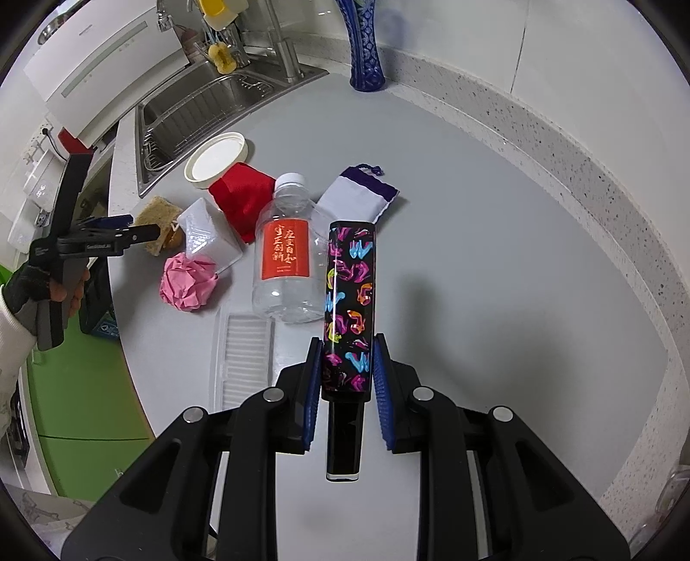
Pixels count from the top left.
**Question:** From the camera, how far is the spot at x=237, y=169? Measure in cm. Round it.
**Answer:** ~22 centimeters.

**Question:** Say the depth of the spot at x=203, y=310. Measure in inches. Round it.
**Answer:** ~9 inches.

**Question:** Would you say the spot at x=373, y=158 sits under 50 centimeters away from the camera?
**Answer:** Yes.

